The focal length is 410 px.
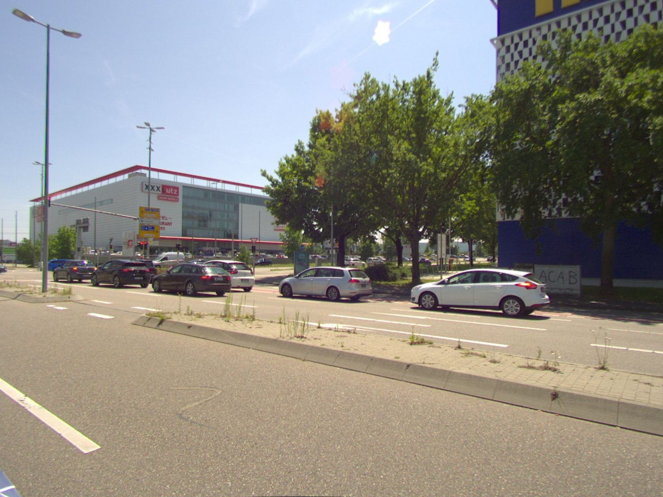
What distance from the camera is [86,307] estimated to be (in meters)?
11.6

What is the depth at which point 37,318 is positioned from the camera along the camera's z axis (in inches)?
375

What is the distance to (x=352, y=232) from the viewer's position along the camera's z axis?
35.1m

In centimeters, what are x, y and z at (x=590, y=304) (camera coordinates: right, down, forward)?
(1126, 237, 1898)

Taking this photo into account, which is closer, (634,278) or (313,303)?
(313,303)

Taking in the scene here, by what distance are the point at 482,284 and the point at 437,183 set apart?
41.0 feet

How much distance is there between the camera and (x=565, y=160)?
18.4m

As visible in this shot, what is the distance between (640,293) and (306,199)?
22.3 m

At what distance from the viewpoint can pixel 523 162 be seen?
68.4ft

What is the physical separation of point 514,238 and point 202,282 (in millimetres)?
29381

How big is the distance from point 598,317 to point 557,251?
23.3 metres

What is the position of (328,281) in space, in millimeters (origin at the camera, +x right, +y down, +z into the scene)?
(-164, 1358, 17272)

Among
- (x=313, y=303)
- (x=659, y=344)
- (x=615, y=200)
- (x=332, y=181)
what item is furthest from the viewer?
(x=332, y=181)

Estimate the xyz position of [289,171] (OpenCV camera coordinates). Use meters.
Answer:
(-3.58, -6.22, 34.20)

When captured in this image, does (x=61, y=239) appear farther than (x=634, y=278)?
Yes

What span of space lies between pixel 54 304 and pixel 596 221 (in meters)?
26.4

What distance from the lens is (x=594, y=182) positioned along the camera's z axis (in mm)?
21372

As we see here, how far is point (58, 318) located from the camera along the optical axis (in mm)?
9766

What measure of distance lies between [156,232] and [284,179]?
44.3 feet

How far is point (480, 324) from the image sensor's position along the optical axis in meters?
10.6

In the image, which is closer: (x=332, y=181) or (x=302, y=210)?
(x=332, y=181)

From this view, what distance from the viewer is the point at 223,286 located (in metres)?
17.8

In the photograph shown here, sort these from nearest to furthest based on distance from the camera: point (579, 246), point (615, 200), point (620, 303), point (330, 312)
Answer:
point (330, 312) < point (620, 303) < point (615, 200) < point (579, 246)
